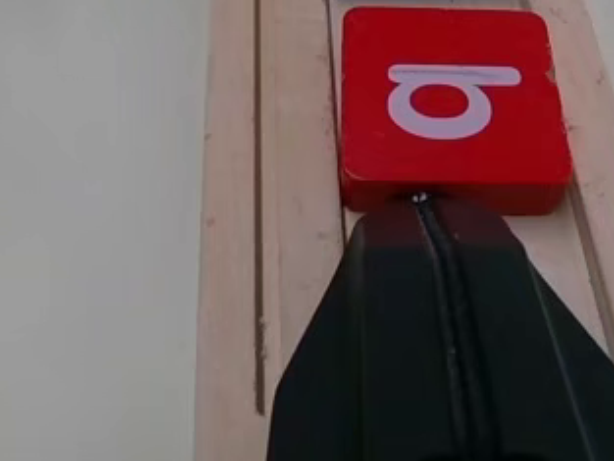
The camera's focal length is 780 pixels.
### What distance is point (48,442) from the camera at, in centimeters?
10.3

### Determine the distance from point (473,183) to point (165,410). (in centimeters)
5.0

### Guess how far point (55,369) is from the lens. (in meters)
0.107

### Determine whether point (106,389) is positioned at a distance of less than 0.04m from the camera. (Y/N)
N

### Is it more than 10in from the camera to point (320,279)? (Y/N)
N

